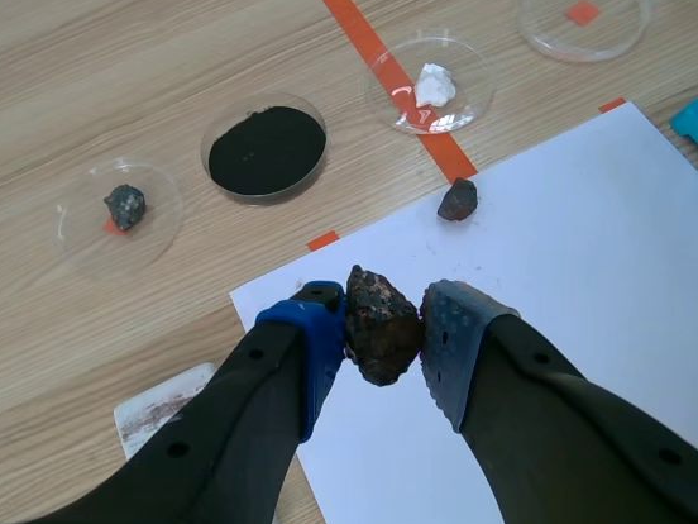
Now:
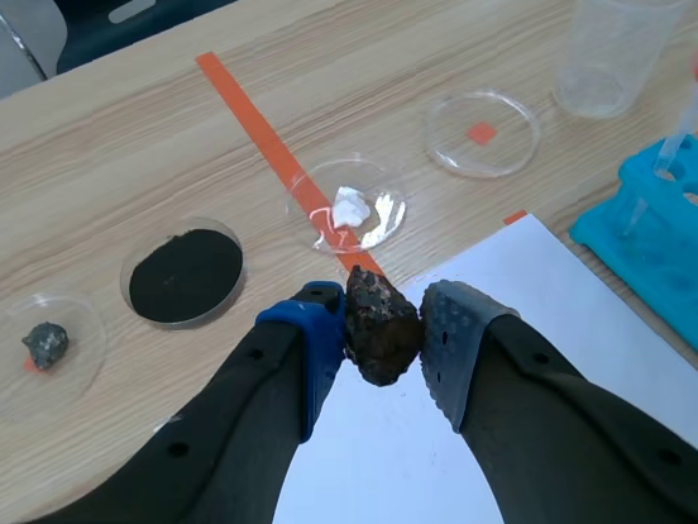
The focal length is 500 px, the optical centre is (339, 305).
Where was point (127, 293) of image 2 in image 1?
[206, 163]
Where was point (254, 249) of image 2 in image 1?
[336, 125]
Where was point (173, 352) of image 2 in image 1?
[249, 221]
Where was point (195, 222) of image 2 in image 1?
[274, 97]
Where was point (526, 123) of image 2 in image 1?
[635, 3]
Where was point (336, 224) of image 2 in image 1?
[420, 103]
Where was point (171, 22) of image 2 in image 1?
out of view
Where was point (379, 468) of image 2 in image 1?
hidden
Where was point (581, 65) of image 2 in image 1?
out of view
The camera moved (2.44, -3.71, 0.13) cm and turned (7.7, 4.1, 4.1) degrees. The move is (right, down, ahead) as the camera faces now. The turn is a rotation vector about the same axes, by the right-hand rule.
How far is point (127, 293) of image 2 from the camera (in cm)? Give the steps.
Same point in image 1: (206, 163)
Lens distortion: small
Corrected for the turn = (206, 163) rotated by (-7.7, -4.1, -4.1) degrees = (164, 242)
Parallax in y = 242 - 293 = -51 px
Pixels from centre = 242 - 305 = -63 px
Depth = (focal length · move down - pixels from centre · move ahead) / parallax = (500 · (-3.71) - (-63) · 0.13) / (-51) = (-1855 - (-8.19)) / (-51) = -1846.81 / (-51) = 36.2 cm
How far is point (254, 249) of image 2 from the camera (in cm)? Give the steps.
Same point in image 1: (336, 125)
Lens distortion: small
Corrected for the turn = (336, 125) rotated by (-7.7, -4.1, -4.1) degrees = (291, 199)
Parallax in y = 199 - 249 = -50 px
Pixels from centre = 199 - 305 = -106 px
Depth = (focal length · move down - pixels from centre · move ahead) / parallax = (500 · (-3.71) - (-106) · 0.13) / (-50) = (-1855 - (-13.78)) / (-50) = -1841.22 / (-50) = 36.8 cm
